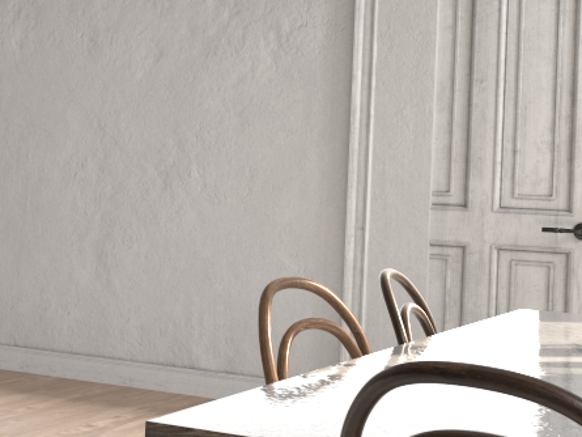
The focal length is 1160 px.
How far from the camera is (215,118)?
6209 mm

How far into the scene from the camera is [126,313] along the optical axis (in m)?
6.43

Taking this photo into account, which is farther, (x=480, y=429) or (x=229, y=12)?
(x=229, y=12)

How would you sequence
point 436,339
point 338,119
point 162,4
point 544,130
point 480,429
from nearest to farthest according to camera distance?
point 480,429 → point 436,339 → point 544,130 → point 338,119 → point 162,4

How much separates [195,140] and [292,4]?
2.96ft

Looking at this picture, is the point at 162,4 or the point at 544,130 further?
the point at 162,4

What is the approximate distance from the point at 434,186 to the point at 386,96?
1.68 feet

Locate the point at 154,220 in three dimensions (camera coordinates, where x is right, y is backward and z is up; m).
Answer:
(-0.75, -6.36, -0.01)

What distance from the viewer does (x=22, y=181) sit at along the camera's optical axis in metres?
6.71

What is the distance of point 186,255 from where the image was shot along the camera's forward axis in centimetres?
628

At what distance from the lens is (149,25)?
6375mm

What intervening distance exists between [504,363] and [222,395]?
398cm

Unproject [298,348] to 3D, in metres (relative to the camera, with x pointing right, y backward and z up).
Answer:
(0.04, -6.01, -0.66)

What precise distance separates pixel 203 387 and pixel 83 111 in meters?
1.70

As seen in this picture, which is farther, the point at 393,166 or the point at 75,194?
the point at 75,194

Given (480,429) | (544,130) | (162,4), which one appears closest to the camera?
(480,429)

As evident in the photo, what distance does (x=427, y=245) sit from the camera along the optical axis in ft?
18.8

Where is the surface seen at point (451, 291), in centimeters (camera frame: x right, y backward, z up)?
(78, -573, -35)

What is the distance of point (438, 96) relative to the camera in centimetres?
576

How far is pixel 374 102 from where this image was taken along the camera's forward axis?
5847 millimetres

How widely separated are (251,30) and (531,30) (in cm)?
146

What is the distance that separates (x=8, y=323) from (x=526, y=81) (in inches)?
129

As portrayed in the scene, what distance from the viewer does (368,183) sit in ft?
19.2
